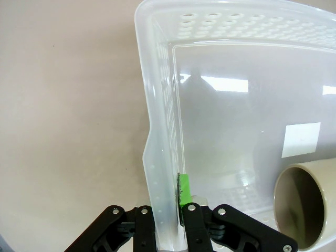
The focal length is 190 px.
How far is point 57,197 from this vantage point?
0.210 m

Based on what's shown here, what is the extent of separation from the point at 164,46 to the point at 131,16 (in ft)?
0.148

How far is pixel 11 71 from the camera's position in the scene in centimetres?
15.9

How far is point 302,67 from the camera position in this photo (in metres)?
0.147

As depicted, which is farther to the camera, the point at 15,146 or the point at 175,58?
the point at 15,146

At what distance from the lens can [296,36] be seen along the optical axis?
12.0 centimetres

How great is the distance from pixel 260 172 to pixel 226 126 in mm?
69

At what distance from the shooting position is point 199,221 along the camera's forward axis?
0.087 meters

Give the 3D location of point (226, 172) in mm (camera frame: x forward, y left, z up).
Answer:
(184, -59, -45)

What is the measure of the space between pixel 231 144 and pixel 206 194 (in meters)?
0.062

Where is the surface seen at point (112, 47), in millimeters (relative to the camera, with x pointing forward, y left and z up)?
(149, 47, 70)

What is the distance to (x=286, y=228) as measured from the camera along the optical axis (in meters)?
0.163

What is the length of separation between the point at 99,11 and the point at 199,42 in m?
0.093

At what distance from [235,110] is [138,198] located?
0.137m

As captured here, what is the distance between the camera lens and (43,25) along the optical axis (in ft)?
0.466

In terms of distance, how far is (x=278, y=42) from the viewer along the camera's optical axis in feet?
0.455

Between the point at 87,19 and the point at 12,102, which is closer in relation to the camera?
the point at 87,19

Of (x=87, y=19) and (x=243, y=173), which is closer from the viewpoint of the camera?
(x=87, y=19)

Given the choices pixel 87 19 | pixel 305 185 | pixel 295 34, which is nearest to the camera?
pixel 295 34

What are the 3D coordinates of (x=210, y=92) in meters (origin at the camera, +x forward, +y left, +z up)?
(0.160, -0.037, 0.031)

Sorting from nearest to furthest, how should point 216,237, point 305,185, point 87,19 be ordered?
point 216,237 < point 87,19 < point 305,185

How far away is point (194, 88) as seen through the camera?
6.28 inches

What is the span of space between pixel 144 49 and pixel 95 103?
10.1cm
